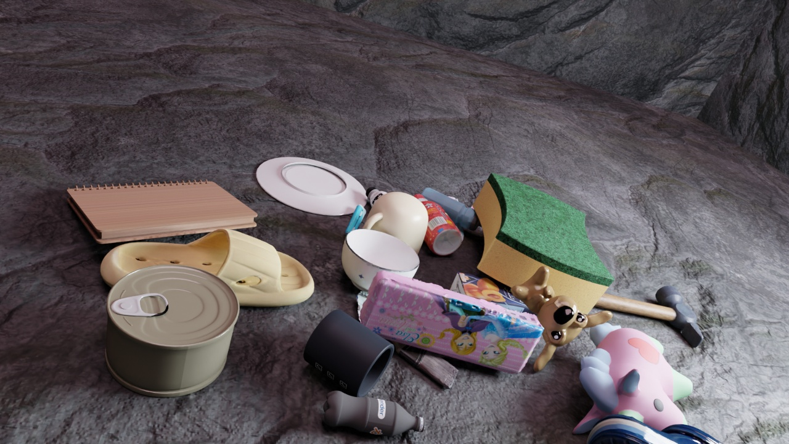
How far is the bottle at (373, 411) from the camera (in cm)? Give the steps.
Edges: (323, 406), (423, 426)
Actual span ≈ 10.9 cm
Apparent span = √((423 - 323)² + (426 - 406)²) = 102 px
Focal length ≈ 570 px
Depth = focal length × actual span / apparent span = 570 × 10.9 / 102 = 60.9 cm
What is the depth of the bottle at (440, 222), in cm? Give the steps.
Edges: (414, 195), (457, 249)
Actual span ≈ 12.3 cm
Apparent span = √((457 - 414)² + (249 - 195)²) = 69 px
Depth = focal length × actual span / apparent span = 570 × 12.3 / 69 = 101.6 cm
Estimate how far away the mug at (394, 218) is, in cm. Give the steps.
Edges: (371, 205), (426, 230)
Actual span ≈ 9.7 cm
Apparent span = √((426 - 371)² + (230 - 205)²) = 60 px
Depth = focal length × actual span / apparent span = 570 × 9.7 / 60 = 92.2 cm
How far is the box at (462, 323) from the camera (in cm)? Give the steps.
Edges: (366, 298), (536, 345)
Actual span ≈ 23.5 cm
Apparent span = √((536 - 366)² + (345 - 298)²) = 176 px
Depth = focal length × actual span / apparent span = 570 × 23.5 / 176 = 76.1 cm
